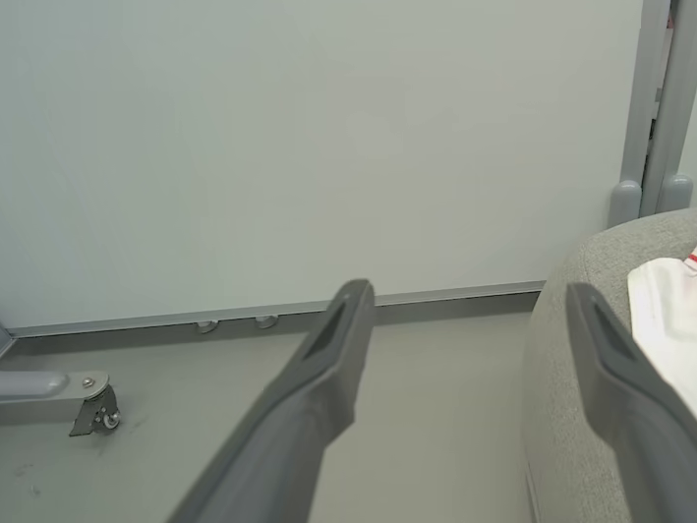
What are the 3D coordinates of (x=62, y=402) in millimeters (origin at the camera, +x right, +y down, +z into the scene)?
(-408, 205, 790)

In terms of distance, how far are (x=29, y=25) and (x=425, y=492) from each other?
2.207ft

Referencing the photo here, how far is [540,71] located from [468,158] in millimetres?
134

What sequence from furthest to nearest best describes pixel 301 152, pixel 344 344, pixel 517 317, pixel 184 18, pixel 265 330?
pixel 265 330 > pixel 517 317 > pixel 301 152 > pixel 184 18 > pixel 344 344

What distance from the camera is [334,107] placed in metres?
0.581

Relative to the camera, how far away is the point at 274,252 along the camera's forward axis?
71.8 centimetres

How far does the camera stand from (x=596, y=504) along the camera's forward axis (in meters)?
0.238

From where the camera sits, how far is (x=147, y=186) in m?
0.677

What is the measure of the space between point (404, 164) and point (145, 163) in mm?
321

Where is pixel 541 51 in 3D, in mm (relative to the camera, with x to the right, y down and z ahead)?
(214, -237, 508)

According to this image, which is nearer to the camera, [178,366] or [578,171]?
[578,171]

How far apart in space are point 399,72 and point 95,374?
0.579m

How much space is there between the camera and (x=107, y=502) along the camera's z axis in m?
0.660

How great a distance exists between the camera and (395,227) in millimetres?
668

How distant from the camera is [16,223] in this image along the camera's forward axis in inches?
29.03

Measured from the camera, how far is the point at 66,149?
661mm

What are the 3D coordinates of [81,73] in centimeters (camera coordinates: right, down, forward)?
(-29.4, -21.1, 59.8)

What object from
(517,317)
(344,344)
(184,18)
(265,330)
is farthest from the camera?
(265,330)

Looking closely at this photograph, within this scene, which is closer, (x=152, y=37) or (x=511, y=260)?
(x=152, y=37)

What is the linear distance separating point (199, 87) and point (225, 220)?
0.179 meters

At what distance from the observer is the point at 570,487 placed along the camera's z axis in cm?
26.7

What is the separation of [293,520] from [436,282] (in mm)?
658

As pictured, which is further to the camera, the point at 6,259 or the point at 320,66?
the point at 6,259
